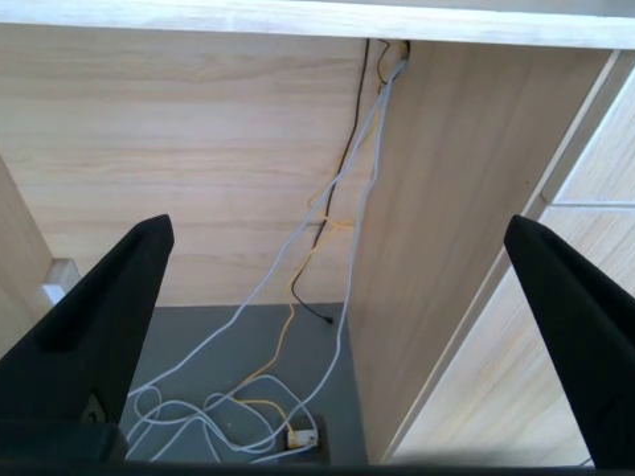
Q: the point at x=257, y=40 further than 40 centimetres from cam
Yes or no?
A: Yes
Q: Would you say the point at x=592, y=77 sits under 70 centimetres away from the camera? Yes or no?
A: Yes
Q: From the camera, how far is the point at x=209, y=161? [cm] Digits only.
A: 89.3
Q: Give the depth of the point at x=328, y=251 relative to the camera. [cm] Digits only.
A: 109.3
